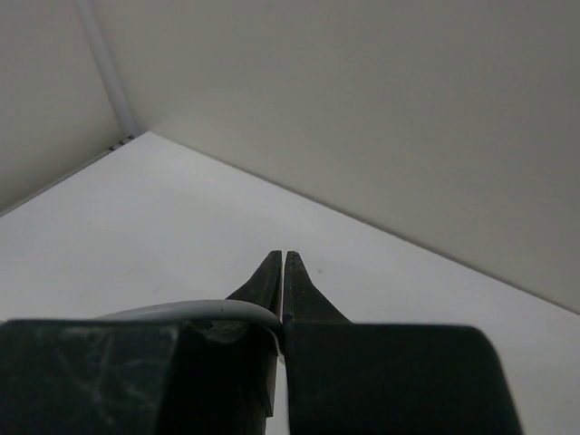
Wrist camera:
Please report the distance between the lens and the surface at x=403, y=245. -> I'd say 64.6 centimeters.
Would you say the surface at x=275, y=212 lies more than 50 centimeters from where the camera is? -> Yes
depth check: the surface at x=545, y=353 vs the surface at x=72, y=88, which is farther -> The surface at x=72, y=88.
Measure the straight-line distance from the surface at x=370, y=195 to the surface at x=545, y=353. -> That's roughly 35.3 centimeters.
Depth difference? the surface at x=33, y=56 vs. the surface at x=564, y=119. -> The surface at x=33, y=56 is farther by 26.5 centimeters.
Does the surface at x=370, y=195 sit beyond the 30 centimeters mark from the camera? -> Yes
Can you estimate how far the surface at x=33, y=56 is from the surface at x=403, y=245? -> Approximately 78.4 centimeters.
